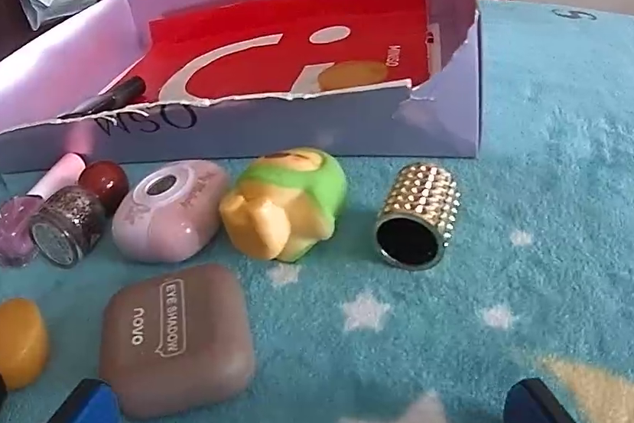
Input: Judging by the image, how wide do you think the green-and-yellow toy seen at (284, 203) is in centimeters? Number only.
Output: 4.5
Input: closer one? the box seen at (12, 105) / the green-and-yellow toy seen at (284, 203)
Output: green-and-yellow toy
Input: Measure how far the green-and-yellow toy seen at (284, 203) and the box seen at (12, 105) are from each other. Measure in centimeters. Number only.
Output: 26.5
